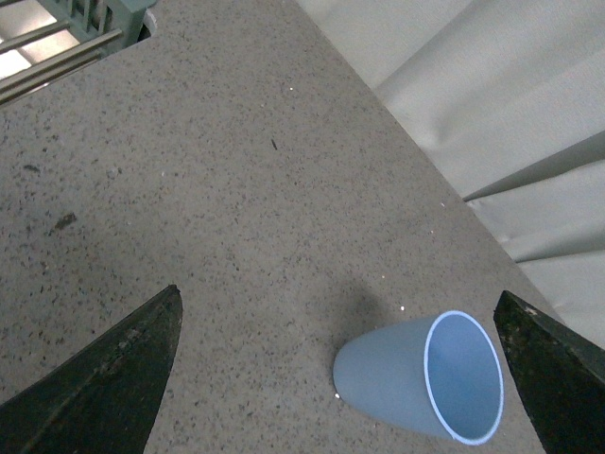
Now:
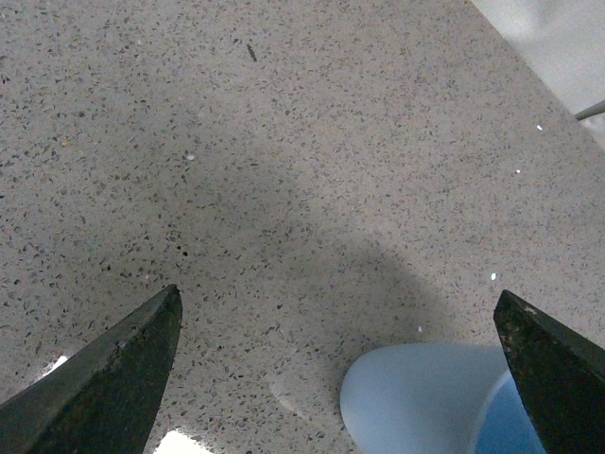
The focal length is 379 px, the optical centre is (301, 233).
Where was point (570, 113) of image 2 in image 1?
[460, 196]
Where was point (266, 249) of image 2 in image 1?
[285, 270]
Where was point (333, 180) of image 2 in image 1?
[323, 228]
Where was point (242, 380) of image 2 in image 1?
[273, 356]
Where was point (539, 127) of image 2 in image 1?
[442, 204]
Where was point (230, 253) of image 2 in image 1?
[264, 270]
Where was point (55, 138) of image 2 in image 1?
[160, 188]
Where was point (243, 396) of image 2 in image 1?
[274, 367]
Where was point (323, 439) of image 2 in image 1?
[323, 401]
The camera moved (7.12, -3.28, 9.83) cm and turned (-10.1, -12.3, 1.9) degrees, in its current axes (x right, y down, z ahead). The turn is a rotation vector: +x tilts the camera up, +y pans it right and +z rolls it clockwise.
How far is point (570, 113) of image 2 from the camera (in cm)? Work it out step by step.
In image 1: (460, 196)
Lens distortion: small
Corrected for the turn = (460, 196) rotated by (10.1, 12.3, -1.9) degrees = (573, 109)
Disparity in y = 109 - 113 = -4 px, too small to triangulate
Estimated depth ≈ 33.0 cm
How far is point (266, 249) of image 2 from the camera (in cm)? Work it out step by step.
In image 1: (285, 270)
Lens distortion: small
Corrected for the turn = (285, 270) rotated by (10.1, 12.3, -1.9) degrees = (367, 202)
Disparity in x = 367 - 266 = 101 px
Pixels from centre = 367 - 301 = 66 px
Depth = (focal length × move right - pixels from centre × move ahead) / disparity = (379 × 7.12 - 66 × 9.83) / 101 = (2698.48 - 648.78) / 101 = 2049.7 / 101 = 20.3 cm
